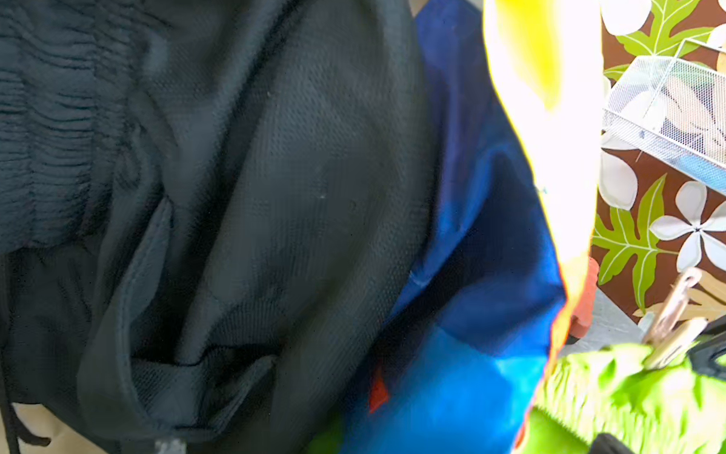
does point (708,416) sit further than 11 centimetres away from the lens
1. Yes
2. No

1

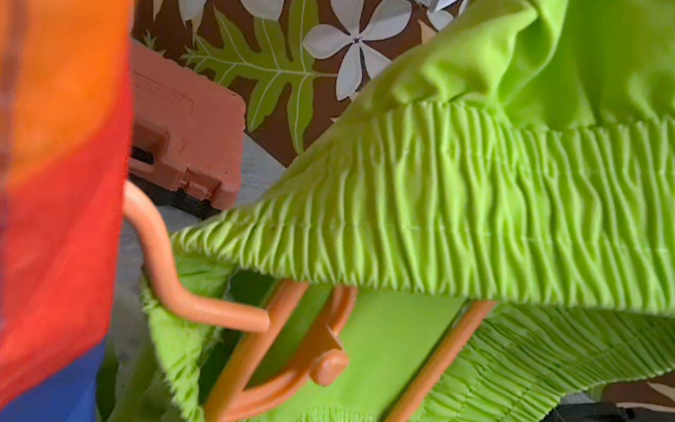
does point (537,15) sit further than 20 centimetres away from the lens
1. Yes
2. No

2

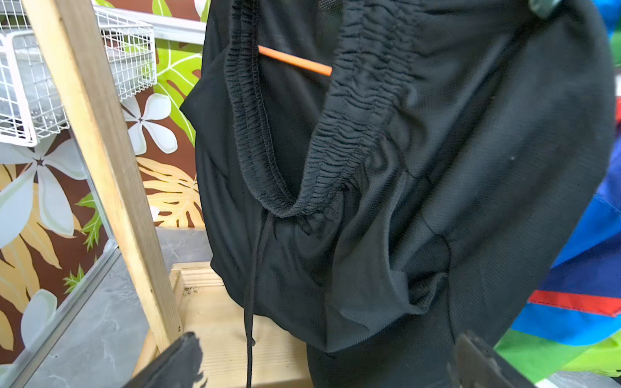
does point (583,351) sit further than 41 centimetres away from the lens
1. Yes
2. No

2

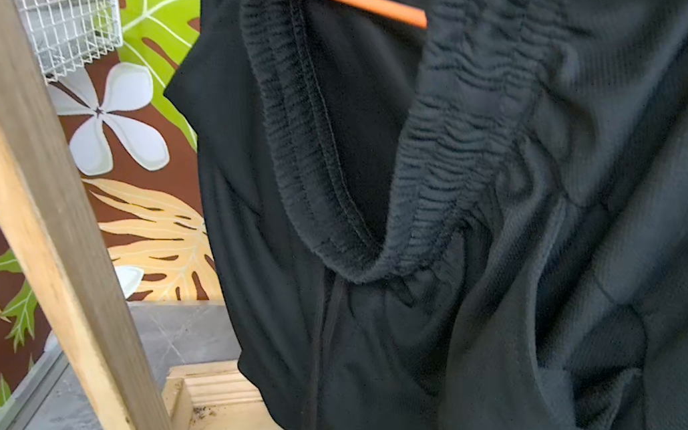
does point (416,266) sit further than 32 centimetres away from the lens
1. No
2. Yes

1

